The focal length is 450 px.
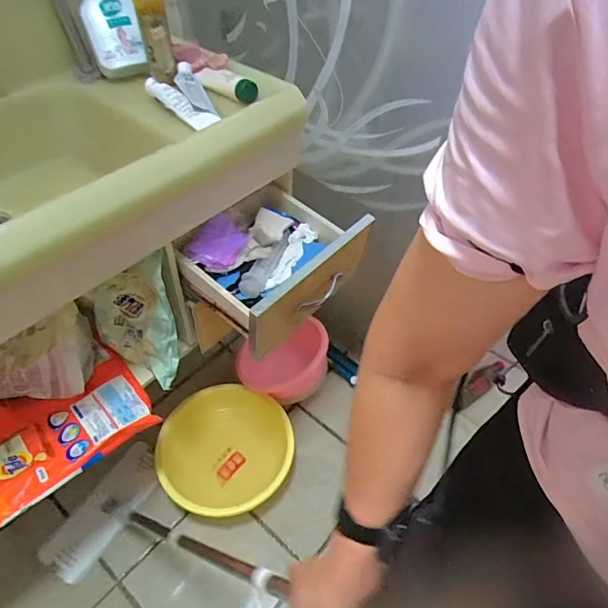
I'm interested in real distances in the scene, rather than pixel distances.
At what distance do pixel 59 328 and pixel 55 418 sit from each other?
17.0 cm

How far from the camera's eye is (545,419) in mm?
399

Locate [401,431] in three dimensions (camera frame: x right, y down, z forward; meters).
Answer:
(0.077, 0.101, 0.356)

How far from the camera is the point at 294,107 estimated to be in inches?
29.76

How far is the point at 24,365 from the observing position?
0.85 m

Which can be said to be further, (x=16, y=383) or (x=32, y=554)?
(x=32, y=554)

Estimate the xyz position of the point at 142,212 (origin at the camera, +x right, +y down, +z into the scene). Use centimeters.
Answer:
(-23.1, -13.1, 64.3)

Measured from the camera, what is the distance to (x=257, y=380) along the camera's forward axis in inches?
46.80

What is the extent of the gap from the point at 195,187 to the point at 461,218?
552 mm

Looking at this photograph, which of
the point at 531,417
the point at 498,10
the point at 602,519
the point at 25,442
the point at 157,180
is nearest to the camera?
the point at 498,10

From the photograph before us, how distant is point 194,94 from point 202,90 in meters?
0.02

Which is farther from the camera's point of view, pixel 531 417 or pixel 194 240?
pixel 194 240

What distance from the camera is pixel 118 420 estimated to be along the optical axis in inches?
32.38

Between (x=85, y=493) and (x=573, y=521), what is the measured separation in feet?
3.56

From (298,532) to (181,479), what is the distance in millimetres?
308

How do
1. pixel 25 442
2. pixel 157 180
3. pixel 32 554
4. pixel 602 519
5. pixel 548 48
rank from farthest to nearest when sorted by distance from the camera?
pixel 32 554 → pixel 25 442 → pixel 157 180 → pixel 602 519 → pixel 548 48

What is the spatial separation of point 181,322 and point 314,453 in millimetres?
501

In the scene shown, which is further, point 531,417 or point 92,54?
point 92,54

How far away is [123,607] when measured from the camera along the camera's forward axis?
94.3cm

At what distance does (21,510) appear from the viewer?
27.91 inches

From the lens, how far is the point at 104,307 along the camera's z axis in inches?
35.50

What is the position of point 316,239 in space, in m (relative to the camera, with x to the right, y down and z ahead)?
(0.026, -0.131, 0.918)

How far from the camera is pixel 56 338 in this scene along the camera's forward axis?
87.4 cm
